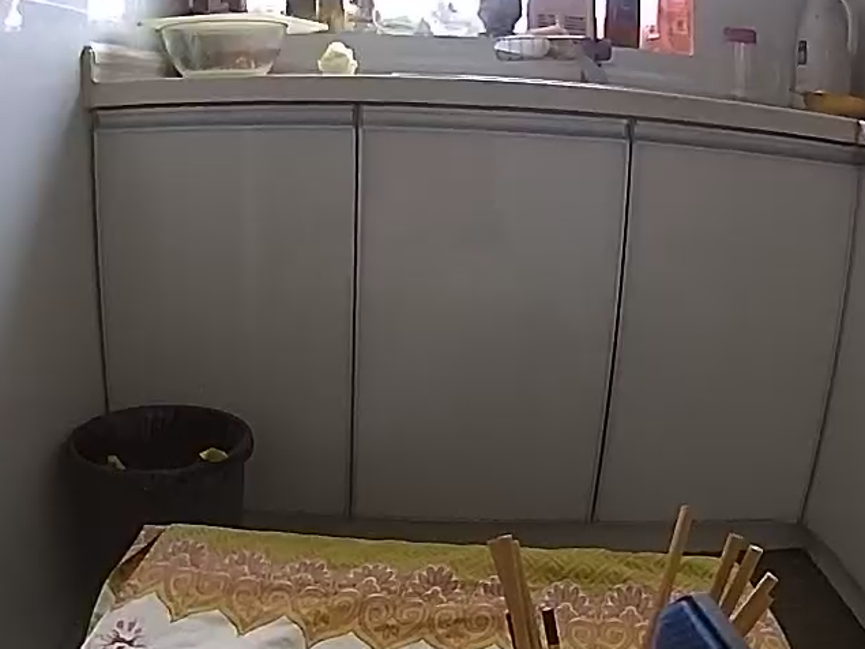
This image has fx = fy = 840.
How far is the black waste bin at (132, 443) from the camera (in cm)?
114.4
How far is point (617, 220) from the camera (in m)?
1.181
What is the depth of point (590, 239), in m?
1.193
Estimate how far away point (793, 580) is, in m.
1.264
